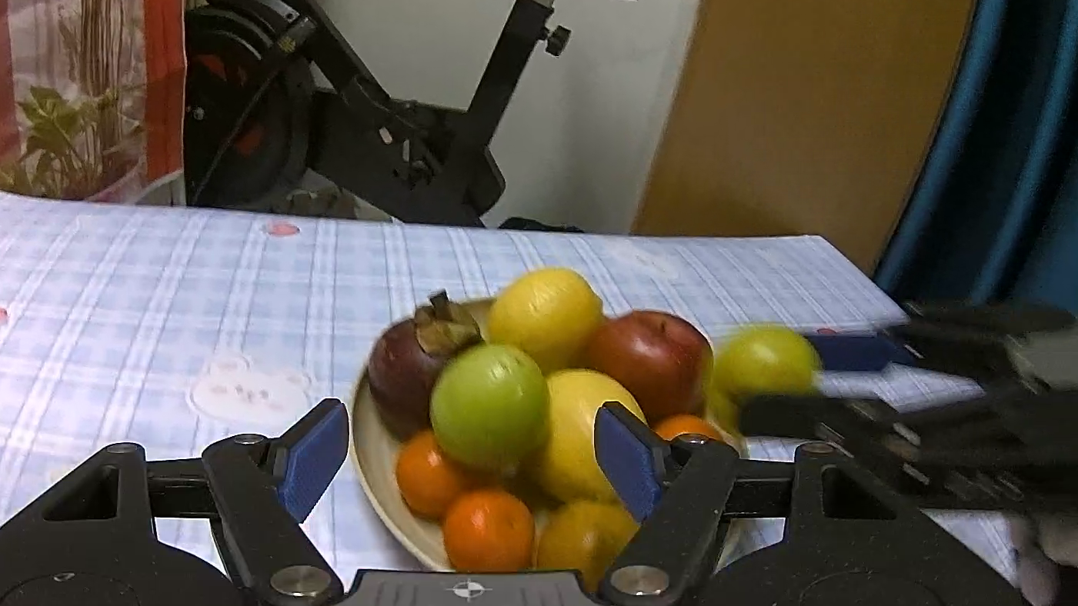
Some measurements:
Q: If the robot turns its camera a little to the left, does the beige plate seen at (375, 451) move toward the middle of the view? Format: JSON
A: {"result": "yes"}
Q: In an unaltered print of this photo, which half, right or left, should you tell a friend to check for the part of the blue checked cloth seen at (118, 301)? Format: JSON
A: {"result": "left"}
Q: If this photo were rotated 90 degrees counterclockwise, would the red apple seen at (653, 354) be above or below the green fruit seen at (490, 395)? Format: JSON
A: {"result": "above"}
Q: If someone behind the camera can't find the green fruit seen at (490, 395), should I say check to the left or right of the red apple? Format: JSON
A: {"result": "left"}
